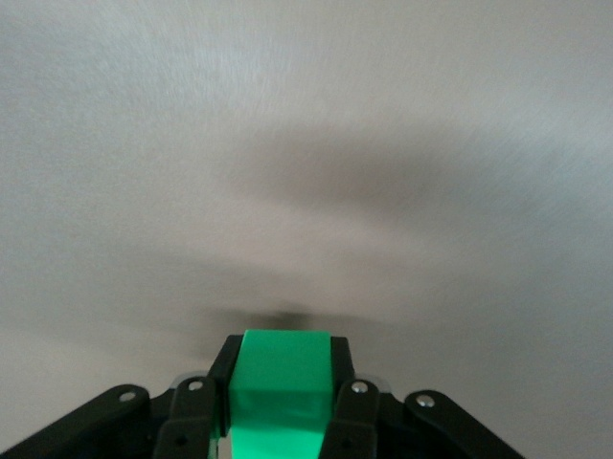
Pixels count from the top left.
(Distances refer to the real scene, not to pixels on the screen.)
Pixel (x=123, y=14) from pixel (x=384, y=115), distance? Roughly 111 millimetres.
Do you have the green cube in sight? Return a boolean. True
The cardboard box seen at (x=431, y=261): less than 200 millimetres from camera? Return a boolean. I can't see the cardboard box here.
